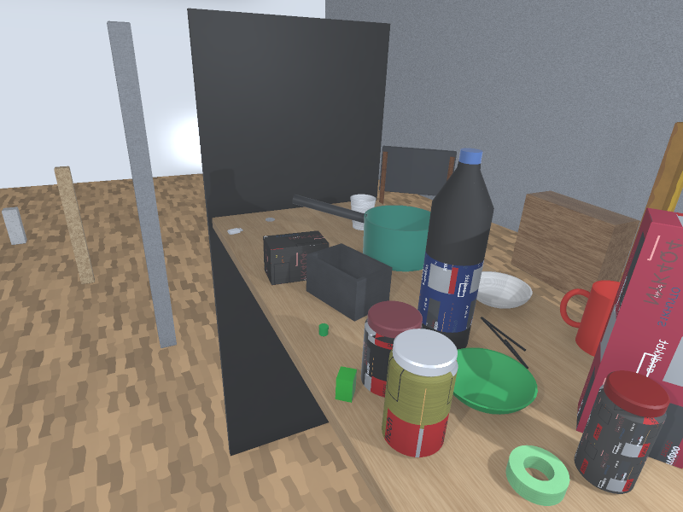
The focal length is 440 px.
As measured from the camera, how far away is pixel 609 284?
724mm

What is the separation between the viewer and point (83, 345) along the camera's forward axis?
212.5 centimetres

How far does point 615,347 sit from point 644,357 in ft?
0.09

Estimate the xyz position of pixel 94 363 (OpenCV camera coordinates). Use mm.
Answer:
(-1130, 490, 2010)

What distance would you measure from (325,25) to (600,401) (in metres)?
1.05

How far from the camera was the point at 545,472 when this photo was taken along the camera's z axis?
500 millimetres

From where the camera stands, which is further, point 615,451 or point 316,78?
point 316,78

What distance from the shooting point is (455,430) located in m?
0.56

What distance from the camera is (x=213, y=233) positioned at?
1.22m

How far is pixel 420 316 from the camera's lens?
58.2 cm

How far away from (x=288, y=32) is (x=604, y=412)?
104.8 centimetres

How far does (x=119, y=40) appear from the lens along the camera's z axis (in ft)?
5.14

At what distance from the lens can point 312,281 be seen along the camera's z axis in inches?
32.87

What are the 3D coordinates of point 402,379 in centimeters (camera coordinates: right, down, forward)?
(6.6, 13.3, 47.3)

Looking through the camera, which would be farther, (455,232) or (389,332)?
(455,232)

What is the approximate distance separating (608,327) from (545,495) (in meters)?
0.21

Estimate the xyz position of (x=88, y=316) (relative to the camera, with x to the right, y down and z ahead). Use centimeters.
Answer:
(-135.2, 32.1, 234.9)

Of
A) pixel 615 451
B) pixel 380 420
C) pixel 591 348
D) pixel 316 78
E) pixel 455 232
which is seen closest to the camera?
pixel 615 451

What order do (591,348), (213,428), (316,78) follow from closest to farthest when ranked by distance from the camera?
(591,348), (316,78), (213,428)

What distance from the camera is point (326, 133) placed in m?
1.25

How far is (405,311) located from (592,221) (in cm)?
239.5

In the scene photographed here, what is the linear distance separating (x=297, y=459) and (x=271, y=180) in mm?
1007

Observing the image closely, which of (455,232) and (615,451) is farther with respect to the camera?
(455,232)
